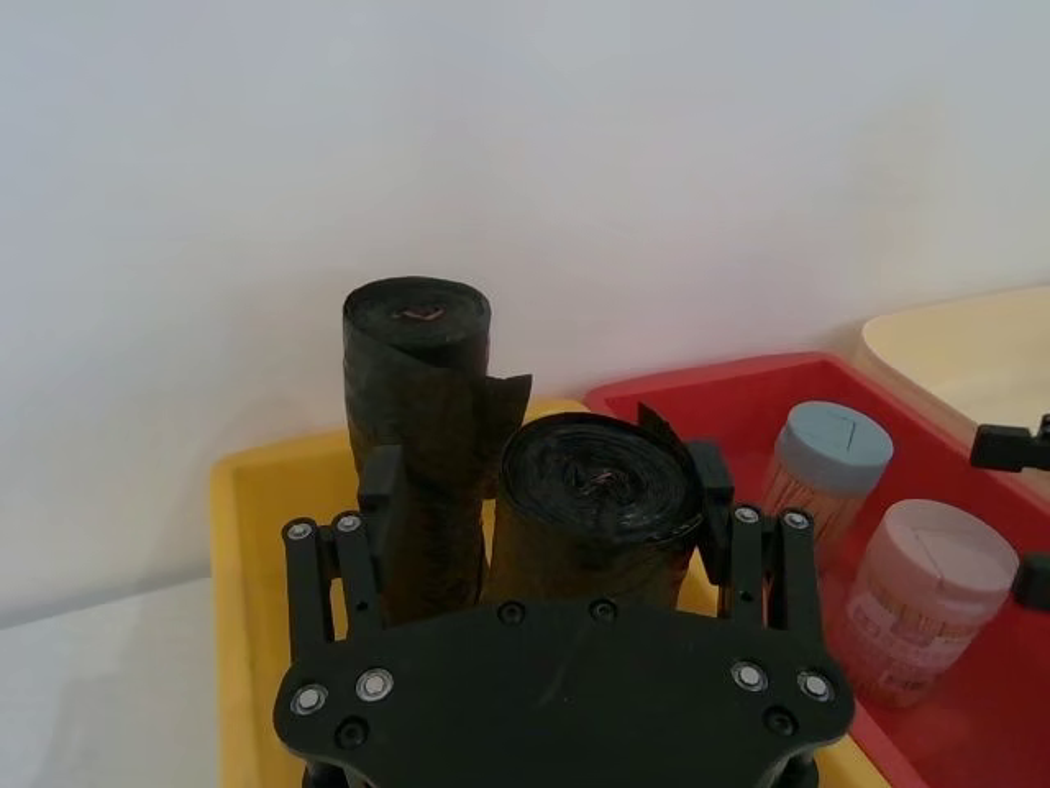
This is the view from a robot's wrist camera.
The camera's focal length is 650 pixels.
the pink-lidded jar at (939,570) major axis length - 95 millimetres
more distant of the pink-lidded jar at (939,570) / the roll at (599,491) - the pink-lidded jar
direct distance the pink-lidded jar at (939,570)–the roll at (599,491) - 184 millimetres
